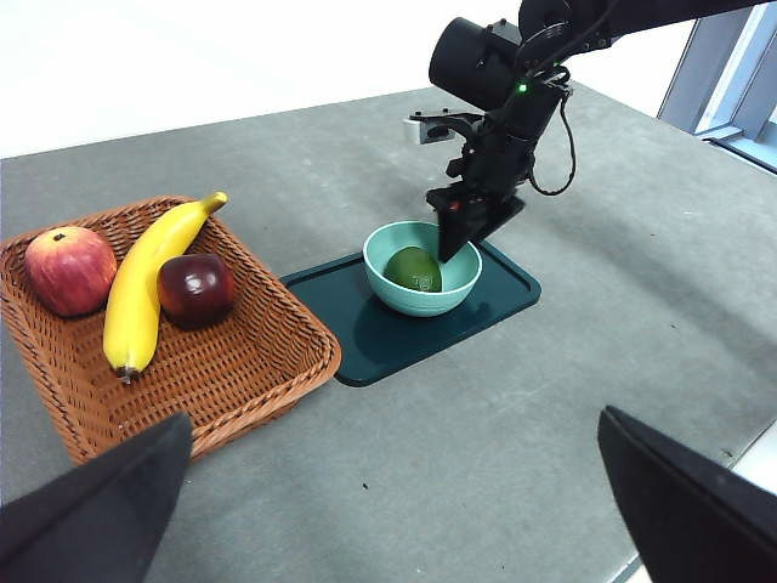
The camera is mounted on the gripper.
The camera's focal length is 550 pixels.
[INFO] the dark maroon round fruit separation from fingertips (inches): 15
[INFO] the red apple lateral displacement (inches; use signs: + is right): -11
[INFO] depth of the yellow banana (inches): 19
